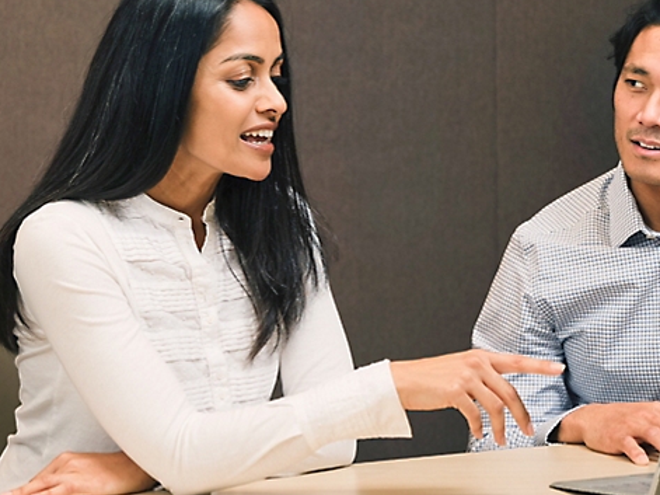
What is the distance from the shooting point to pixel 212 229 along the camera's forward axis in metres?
2.07

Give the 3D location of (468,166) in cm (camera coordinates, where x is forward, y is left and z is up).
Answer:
(371, -38, 22)

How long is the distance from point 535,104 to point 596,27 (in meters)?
0.28

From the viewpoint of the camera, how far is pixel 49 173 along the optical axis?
1.96 m

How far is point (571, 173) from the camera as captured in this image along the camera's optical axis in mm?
3789

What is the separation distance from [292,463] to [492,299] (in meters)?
0.88

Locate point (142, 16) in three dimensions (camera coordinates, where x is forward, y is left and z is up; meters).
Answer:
(1.94, 0.27, 0.33)

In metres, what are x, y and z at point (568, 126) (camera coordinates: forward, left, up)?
(3.78, -0.67, 0.34)

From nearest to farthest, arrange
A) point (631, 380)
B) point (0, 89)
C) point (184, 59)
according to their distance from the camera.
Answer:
point (184, 59) → point (631, 380) → point (0, 89)

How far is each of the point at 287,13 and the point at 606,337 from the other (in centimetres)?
149

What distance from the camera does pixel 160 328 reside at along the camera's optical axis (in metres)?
1.92

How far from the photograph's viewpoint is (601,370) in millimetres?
2327

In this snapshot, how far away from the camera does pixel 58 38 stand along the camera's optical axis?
129 inches

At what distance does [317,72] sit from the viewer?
3.53 meters

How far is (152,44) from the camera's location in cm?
193

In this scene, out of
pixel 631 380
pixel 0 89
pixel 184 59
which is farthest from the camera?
pixel 0 89

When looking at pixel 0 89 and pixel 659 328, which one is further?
pixel 0 89

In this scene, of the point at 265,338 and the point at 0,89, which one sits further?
the point at 0,89

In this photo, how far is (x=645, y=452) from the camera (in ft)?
6.18

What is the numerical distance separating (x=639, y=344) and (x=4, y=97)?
1689mm

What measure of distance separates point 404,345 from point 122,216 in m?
1.83

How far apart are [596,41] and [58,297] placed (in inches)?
93.4

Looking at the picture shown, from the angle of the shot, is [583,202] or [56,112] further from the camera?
[56,112]
